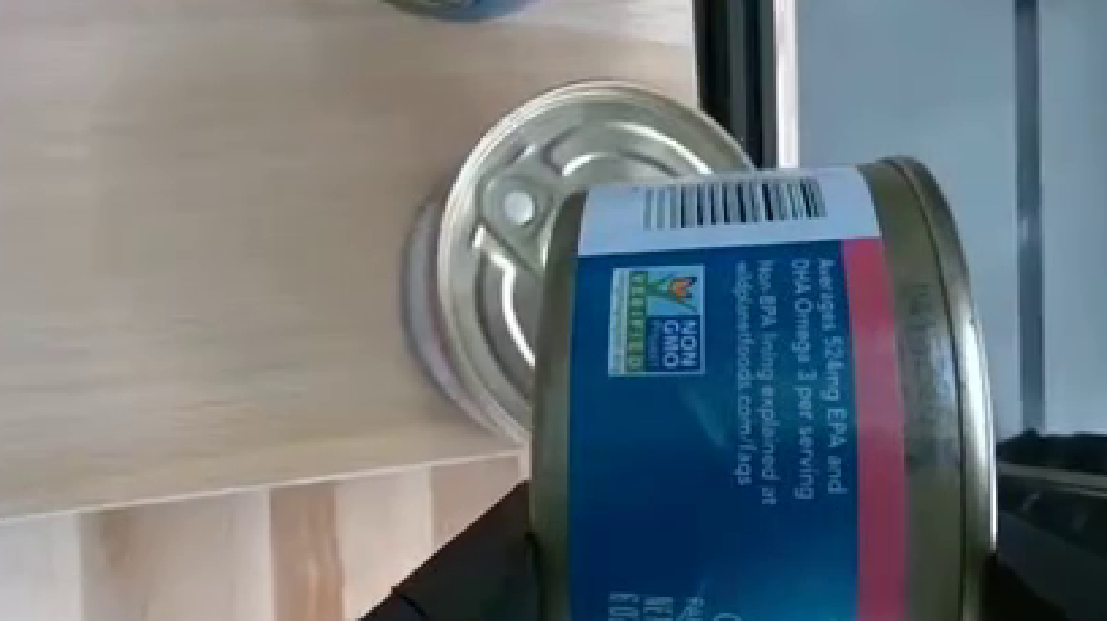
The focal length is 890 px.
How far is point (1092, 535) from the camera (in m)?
1.313
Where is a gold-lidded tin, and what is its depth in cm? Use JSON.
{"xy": [603, 134], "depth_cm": 19.1}
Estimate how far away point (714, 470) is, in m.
0.084
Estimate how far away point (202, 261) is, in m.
0.191
